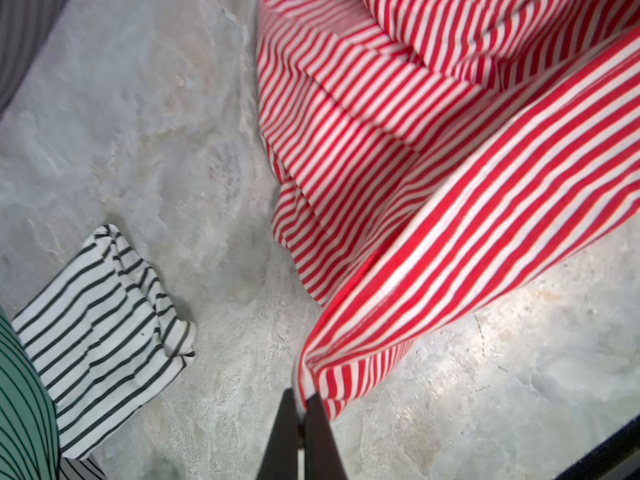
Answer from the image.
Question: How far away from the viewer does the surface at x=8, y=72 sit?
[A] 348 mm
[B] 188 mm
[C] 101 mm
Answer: [A] 348 mm

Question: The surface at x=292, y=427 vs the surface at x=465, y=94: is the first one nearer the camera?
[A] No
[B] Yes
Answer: [B] Yes

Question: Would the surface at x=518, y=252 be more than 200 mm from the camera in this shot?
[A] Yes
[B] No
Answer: [B] No

